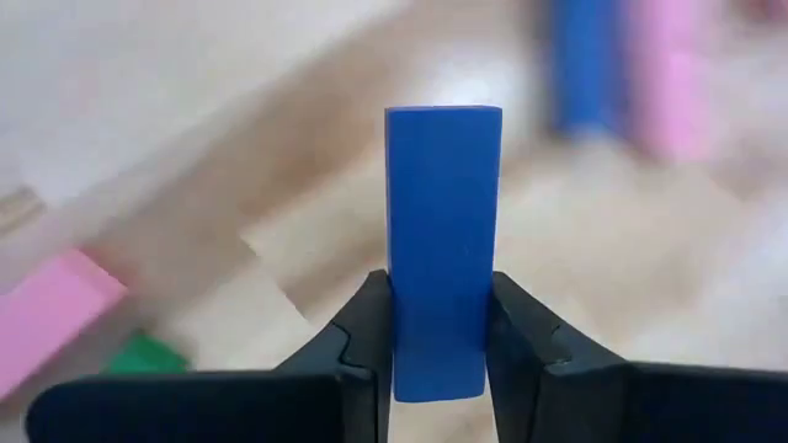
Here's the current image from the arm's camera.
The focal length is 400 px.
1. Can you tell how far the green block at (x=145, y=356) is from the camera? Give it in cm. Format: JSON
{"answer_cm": 15.4}
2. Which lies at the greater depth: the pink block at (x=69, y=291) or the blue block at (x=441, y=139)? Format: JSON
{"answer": "pink block"}
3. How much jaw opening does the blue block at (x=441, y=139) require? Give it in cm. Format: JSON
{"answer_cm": 2.3}
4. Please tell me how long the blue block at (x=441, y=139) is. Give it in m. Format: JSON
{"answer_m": 0.067}
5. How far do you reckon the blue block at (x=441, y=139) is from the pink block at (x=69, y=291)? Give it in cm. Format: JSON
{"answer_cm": 14.2}
